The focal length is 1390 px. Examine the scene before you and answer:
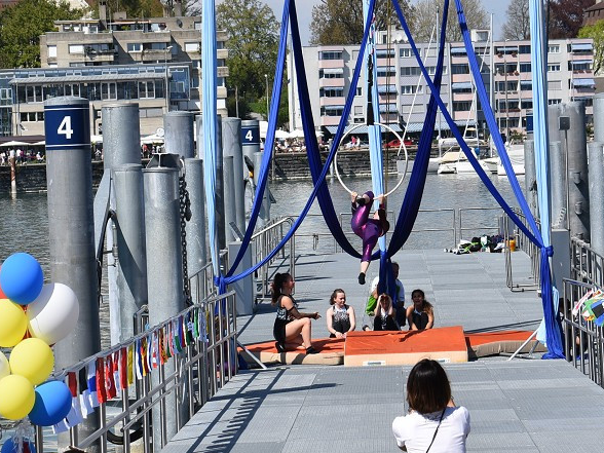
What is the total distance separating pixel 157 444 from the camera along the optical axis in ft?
47.7

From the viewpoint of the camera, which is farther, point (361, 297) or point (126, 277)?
point (361, 297)

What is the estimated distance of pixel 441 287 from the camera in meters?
25.5

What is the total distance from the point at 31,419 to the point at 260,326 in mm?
12051

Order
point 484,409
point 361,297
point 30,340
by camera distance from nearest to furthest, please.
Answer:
1. point 30,340
2. point 484,409
3. point 361,297

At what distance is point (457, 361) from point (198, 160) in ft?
18.5

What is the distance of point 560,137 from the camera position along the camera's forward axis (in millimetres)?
24850

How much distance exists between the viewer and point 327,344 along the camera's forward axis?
58.5 ft

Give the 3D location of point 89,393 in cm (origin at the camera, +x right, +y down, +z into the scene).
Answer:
(-151, 119, 991)

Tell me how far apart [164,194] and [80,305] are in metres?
3.08

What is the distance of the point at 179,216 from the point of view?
1490cm

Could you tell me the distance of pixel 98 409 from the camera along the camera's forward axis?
10602 millimetres

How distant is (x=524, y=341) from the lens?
1730 centimetres

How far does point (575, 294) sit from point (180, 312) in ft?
17.4

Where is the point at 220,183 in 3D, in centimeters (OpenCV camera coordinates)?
(-104, -55, 1767)

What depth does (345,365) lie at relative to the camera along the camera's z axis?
54.6 ft

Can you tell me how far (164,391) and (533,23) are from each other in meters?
6.62

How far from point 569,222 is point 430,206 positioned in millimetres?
52341

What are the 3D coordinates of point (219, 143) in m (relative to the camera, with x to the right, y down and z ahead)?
(-1.04, -1.04, 17.44)

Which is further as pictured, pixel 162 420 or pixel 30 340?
pixel 162 420

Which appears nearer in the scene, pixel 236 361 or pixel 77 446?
pixel 77 446

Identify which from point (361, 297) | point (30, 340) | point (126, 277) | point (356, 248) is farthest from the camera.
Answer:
point (356, 248)

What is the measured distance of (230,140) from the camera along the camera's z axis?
28.9 m
